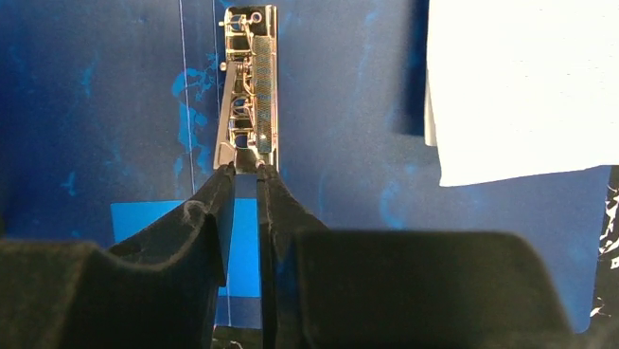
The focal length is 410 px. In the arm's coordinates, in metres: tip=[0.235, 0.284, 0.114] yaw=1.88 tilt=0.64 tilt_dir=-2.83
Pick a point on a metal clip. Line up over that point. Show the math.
Metal clip: at (248, 111)
Going straight down, the gripper lands at: (248, 121)
Gap right in the image ~ 0.000 m
Gap up in the image ~ 0.005 m
Image right, in the arm's axes = (cos(yaw), sin(yaw)) = (cos(1.88), sin(1.88)) = (-0.304, 0.953)
Image up, in the arm's axes = (-sin(yaw), cos(yaw)) = (-0.953, -0.304)
Move = gap right * image right + gap up * image up = 0.000 * (-0.304, 0.953) + 0.005 * (-0.953, -0.304) = (-0.005, -0.002) m
New position = tip + move = (0.235, 0.284) + (-0.005, -0.002) = (0.230, 0.282) m
Distance to move = sqrt((-0.005)**2 + (-0.002)**2) = 0.005 m
Lined up before the move (within 0.02 m)? 0.005 < 0.02, so yes
